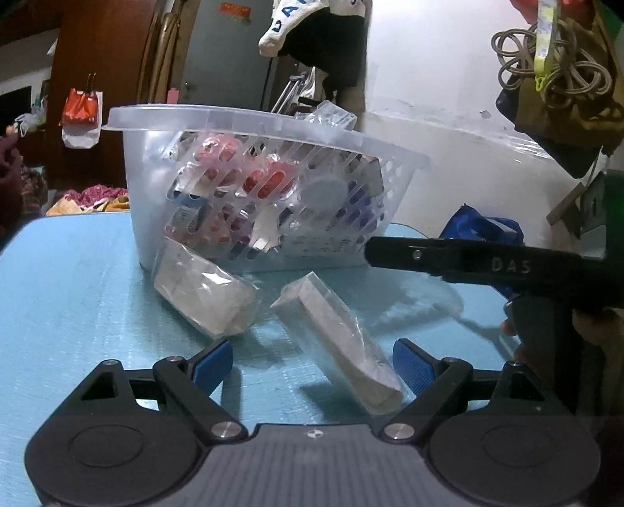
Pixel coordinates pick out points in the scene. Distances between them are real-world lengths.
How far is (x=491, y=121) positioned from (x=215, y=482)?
944mm

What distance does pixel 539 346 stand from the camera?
11.9 cm

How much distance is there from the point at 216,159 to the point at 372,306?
17.2cm

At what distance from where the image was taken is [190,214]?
196 mm

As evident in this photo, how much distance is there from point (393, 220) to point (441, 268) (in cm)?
97.9

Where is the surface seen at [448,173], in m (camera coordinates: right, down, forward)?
(0.434, -0.263, 0.843)

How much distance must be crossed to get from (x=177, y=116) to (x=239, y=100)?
264.8 centimetres

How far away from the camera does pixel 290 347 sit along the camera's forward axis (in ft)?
0.589

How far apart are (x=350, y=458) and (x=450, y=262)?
0.382 feet

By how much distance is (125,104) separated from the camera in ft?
5.408

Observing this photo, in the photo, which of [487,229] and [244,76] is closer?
[487,229]

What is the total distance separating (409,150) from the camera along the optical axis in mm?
235

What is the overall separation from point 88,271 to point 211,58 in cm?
260.5

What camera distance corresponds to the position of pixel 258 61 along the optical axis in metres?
2.234

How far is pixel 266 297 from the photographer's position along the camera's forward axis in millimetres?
225

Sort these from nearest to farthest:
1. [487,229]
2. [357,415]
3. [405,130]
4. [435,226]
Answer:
[357,415]
[487,229]
[435,226]
[405,130]

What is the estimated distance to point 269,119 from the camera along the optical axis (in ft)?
0.566

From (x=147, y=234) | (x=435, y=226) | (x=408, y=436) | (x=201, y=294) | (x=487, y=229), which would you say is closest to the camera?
(x=408, y=436)

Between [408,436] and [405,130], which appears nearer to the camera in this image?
[408,436]

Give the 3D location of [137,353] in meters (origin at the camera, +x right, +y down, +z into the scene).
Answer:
(-0.105, 0.057, 0.144)

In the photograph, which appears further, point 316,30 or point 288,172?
point 316,30

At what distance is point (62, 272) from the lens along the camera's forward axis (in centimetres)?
18.1

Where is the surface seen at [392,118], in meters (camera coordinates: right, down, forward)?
(0.317, -0.544, 1.051)
